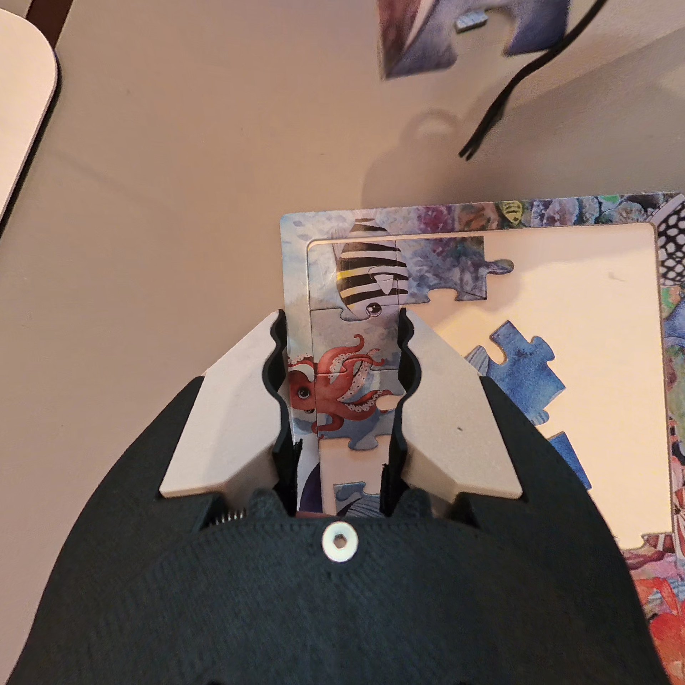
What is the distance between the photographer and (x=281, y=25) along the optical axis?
15.3 cm

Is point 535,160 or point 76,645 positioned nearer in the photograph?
point 76,645

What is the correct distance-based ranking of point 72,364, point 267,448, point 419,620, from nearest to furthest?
point 419,620, point 267,448, point 72,364

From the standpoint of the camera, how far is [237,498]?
0.212 ft

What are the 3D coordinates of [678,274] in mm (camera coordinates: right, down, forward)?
(181, -36, 154)

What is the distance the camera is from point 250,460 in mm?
66

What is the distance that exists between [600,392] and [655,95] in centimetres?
16.2

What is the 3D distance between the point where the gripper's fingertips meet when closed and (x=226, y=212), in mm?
82

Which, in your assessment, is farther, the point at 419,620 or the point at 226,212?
the point at 226,212

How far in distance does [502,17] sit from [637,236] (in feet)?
0.453

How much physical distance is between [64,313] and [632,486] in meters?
0.316

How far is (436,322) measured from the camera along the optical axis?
0.503 feet

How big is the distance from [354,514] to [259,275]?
137mm

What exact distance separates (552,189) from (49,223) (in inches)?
10.52

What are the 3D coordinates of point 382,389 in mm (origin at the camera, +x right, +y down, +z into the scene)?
(22, 25, 153)

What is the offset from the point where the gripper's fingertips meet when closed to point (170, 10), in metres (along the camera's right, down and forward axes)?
(-0.091, -0.160, 0.000)

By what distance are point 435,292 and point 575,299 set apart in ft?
0.248

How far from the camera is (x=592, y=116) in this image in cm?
15.4

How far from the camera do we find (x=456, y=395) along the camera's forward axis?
0.084m

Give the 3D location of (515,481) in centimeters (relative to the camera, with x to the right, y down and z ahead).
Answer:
(3.8, 3.0, 6.2)

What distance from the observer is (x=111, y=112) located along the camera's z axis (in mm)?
152

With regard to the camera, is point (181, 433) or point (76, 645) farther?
point (181, 433)

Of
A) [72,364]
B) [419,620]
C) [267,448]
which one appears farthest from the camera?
[72,364]

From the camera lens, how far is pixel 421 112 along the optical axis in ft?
0.504

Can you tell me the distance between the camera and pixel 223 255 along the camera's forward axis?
0.500ft

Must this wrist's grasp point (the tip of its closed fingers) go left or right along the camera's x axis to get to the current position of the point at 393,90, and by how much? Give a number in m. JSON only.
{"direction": "right", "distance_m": 0.027}

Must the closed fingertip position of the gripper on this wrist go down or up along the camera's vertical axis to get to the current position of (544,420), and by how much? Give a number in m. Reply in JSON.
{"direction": "down", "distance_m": 0.057}
